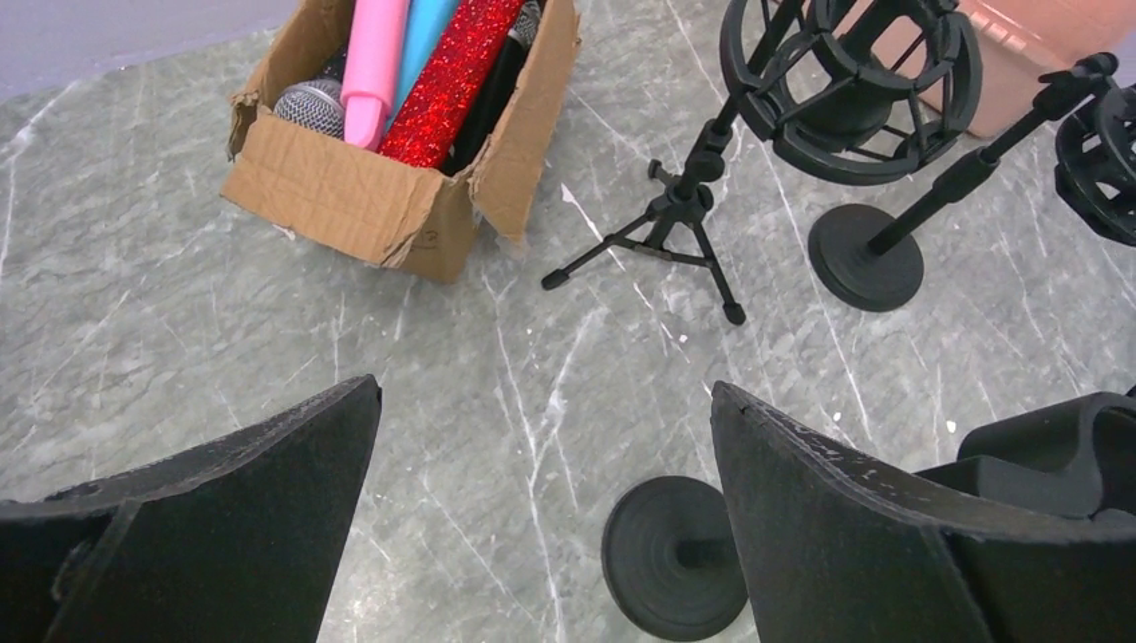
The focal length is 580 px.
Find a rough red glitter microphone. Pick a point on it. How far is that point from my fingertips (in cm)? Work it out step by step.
Where the fingertips would meet: at (542, 393), depth: about 14.9 cm
Rough red glitter microphone: at (444, 94), depth: about 37.7 cm
Forward = object depth - fingertip depth = 37.7 - 14.9 = 22.8 cm
Right of the fingertips: about -7.4 cm
Down from the fingertips: about -16.8 cm
Total distance = sqrt(forward^2 + right^2 + down^2) = sqrt(22.8^2 + (-7.4)^2 + (-16.8)^2) = 29.3 cm
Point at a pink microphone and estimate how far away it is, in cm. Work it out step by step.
Position in the image: (373, 43)
Edge pixels: (346, 68), (398, 76)
Span in pixels = sqrt((398 - 346)^2 + (76 - 68)^2) = 53 px
Physical span: about 3.1 cm
Distance from the camera = focal length * physical span / span in pixels = 580 * 3.1 / 53 = 33.9 cm
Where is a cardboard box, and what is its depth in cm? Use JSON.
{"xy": [381, 208], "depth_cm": 34.2}
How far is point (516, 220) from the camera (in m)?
0.397
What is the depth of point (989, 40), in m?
0.545
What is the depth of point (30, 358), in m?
0.394
